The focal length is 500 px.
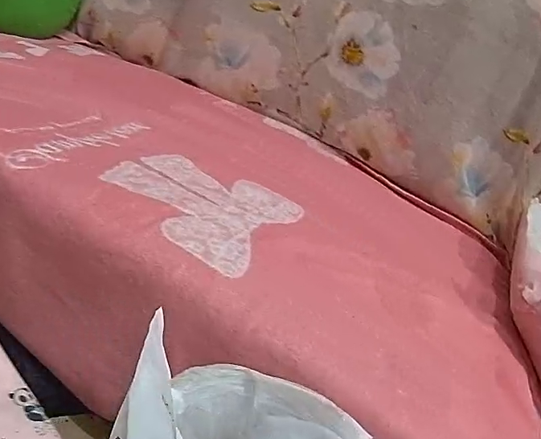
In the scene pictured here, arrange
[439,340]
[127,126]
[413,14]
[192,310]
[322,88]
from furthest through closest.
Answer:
1. [322,88]
2. [413,14]
3. [127,126]
4. [439,340]
5. [192,310]

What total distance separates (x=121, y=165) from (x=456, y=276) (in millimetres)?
573

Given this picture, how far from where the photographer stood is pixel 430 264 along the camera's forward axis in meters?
0.805

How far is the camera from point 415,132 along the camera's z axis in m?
1.019

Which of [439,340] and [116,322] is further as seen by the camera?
[439,340]

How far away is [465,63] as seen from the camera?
0.926 m

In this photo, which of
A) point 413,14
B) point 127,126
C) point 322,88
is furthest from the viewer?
point 322,88

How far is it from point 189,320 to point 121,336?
89mm

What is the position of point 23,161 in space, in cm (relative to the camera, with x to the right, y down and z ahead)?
(-28.9, -8.0, 54.2)

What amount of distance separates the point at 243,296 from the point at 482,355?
1.236ft

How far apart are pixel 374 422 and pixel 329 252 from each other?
267 millimetres

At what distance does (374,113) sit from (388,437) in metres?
0.739

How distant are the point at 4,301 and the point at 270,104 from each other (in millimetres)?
747

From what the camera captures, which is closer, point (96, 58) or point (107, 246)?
point (107, 246)

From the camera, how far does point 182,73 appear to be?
117.1 cm

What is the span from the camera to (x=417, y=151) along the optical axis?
1.032m

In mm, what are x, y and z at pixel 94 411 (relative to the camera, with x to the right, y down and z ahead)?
(-211, 234, 545)

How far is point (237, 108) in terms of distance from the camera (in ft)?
3.571

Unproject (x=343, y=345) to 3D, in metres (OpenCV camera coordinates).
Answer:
(0.081, 0.129, 0.514)

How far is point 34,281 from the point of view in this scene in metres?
0.545

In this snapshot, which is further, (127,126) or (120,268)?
(127,126)

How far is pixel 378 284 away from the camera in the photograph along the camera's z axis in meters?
0.664

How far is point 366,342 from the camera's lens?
1.763 ft
